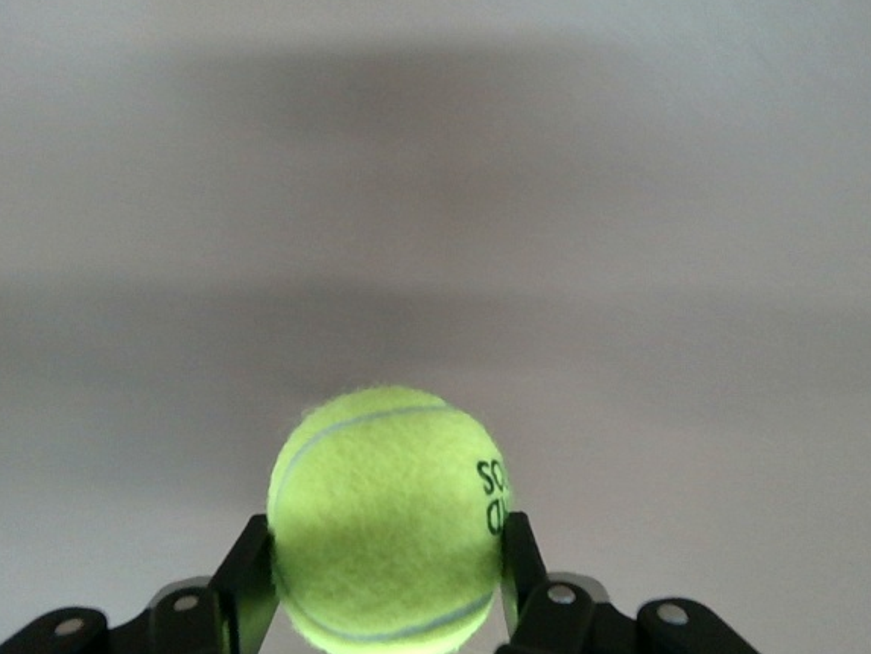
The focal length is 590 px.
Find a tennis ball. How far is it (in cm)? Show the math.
Position in the image: (388, 488)
Opposite edges: (267, 512), (499, 542)
Size in pixels = √((499 - 267)² + (542 - 512)²) = 234 px
Real size ≈ 5.4 cm
Distance = focal length × real size / size in pixels = 590 × 5.4 / 234 = 13.6 cm
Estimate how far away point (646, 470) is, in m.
0.282
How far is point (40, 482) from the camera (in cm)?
34.4
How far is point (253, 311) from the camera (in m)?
0.274
